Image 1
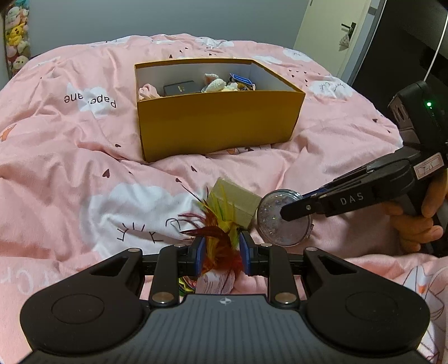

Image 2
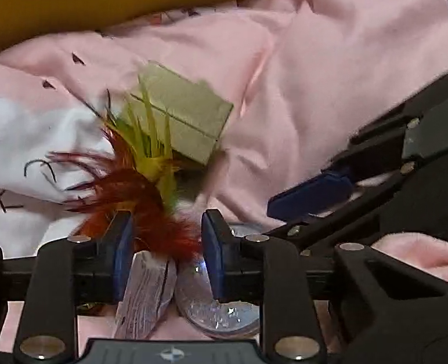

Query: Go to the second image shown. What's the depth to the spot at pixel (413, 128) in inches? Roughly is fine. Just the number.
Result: 7
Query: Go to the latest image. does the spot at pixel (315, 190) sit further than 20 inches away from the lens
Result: nope
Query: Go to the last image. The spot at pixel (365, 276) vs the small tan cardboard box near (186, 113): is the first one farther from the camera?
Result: nope
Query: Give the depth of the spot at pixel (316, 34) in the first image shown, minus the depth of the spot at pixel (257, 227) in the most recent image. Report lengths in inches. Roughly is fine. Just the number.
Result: 62
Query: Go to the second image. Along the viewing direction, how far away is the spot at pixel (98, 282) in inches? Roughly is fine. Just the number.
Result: 4
